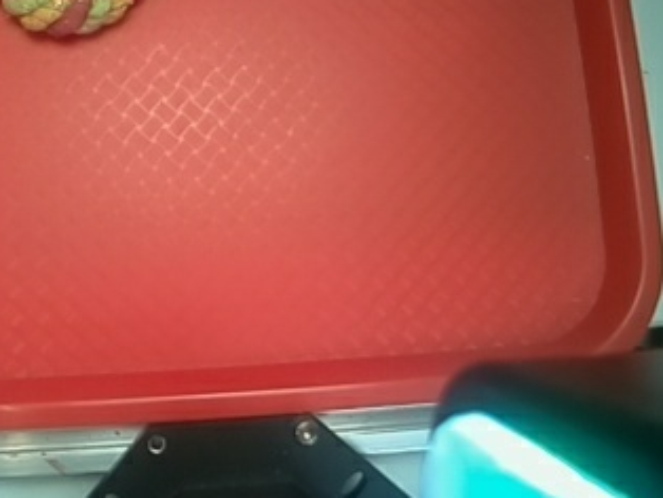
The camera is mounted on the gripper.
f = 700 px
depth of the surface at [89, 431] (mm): 274
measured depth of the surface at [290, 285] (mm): 290
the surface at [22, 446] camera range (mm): 269
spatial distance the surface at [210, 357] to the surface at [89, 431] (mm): 58
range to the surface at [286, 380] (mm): 280
